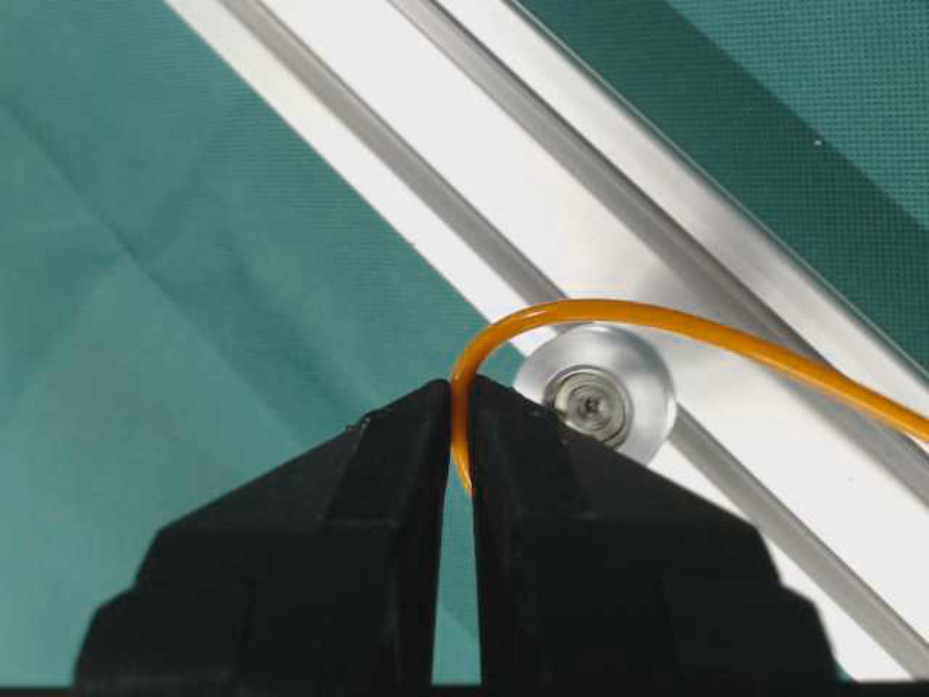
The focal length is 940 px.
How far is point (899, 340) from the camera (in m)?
0.224
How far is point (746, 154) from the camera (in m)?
0.230
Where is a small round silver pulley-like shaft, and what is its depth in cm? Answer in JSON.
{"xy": [601, 376], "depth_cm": 18.6}
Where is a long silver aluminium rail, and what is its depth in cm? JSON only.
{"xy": [514, 170], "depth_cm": 22.6}
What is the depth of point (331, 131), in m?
0.243
